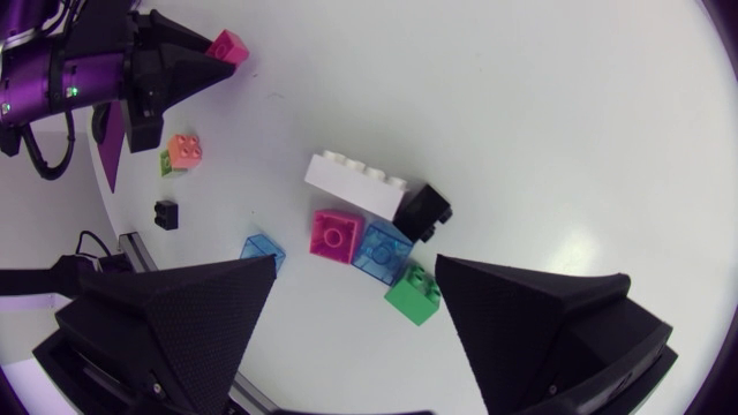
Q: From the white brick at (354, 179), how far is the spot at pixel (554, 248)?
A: It comes to 14.9 centimetres.
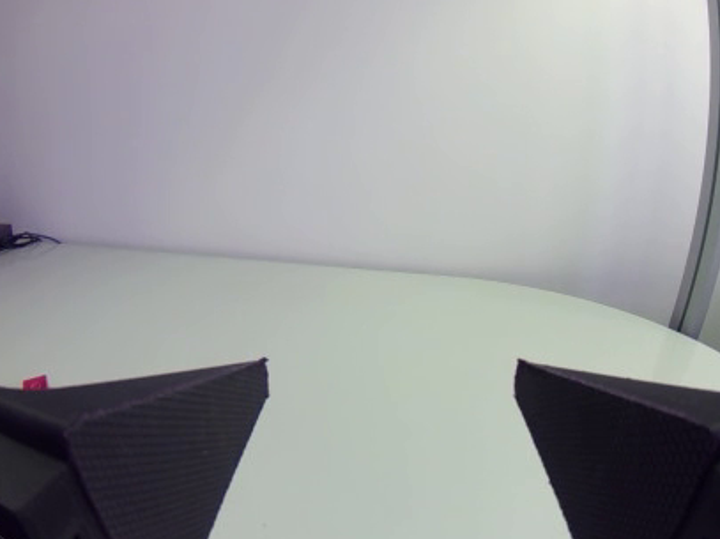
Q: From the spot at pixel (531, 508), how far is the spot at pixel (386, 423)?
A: It comes to 15.6 centimetres.
